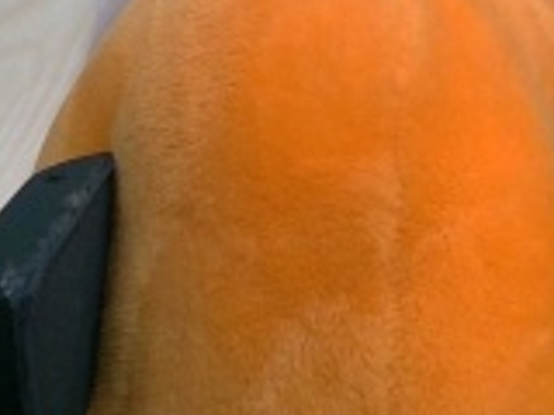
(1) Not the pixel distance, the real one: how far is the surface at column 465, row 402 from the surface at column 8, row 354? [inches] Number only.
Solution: 1.6
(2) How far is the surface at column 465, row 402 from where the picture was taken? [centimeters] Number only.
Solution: 6.8
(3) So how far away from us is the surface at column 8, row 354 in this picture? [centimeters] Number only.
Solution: 6.5
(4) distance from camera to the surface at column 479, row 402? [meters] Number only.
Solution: 0.068
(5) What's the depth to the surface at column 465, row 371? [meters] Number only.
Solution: 0.069
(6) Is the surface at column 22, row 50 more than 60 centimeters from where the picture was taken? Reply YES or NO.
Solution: NO
